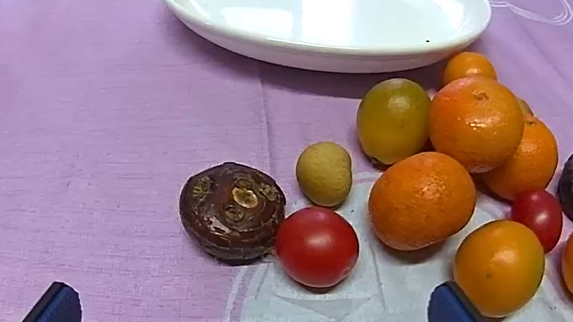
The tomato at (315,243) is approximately 3.1 cm in width.
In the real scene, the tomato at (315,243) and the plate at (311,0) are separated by 23.8 cm, point to point.
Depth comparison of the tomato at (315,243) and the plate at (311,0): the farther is the plate.
